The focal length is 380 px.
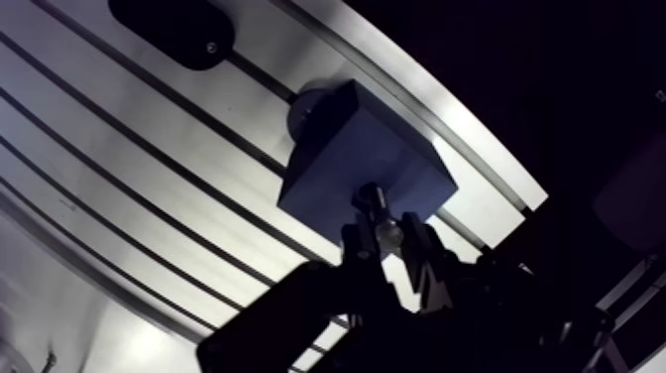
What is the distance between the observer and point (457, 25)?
3.330 feet

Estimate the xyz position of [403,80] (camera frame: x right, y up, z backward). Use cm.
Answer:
(5.8, 7.4, -24.7)

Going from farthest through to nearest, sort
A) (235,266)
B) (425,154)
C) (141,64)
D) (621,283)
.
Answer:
(621,283) → (235,266) → (141,64) → (425,154)

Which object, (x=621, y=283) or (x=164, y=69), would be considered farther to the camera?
(x=621, y=283)

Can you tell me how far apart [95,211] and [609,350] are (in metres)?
2.518

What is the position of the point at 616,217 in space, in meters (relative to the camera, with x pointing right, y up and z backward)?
(0.773, -0.071, -0.761)

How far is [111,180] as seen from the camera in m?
0.298

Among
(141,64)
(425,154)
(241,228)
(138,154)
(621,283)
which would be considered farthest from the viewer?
(621,283)

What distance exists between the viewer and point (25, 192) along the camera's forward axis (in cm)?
30.6

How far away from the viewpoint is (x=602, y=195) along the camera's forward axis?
0.751 metres

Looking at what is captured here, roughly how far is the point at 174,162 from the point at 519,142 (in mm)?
1217

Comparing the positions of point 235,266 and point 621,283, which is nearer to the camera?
point 235,266

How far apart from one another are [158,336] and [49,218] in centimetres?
17.9

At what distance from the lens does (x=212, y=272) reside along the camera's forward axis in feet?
1.105

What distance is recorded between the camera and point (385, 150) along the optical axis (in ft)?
0.645

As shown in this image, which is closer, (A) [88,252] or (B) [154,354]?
(A) [88,252]

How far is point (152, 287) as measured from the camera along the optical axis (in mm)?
352

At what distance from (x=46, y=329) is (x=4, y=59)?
14.31 inches

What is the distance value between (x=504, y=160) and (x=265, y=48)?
0.645 ft

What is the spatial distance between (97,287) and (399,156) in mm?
337

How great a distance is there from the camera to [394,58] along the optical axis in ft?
0.786

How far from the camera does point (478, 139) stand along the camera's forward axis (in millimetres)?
264

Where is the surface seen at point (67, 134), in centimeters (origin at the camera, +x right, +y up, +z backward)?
(-21.6, 4.8, -27.4)
